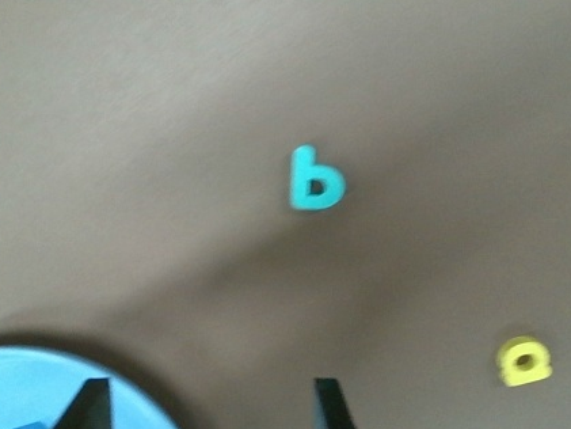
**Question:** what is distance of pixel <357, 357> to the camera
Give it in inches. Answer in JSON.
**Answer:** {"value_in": 11.6}

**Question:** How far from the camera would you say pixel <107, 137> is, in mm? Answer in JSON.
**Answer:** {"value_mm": 258}

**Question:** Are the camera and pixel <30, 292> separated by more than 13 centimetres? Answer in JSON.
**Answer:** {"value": true}

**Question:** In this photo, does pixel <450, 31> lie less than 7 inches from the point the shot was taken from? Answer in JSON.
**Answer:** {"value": false}

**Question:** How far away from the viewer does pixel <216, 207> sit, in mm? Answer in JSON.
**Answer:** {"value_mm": 270}

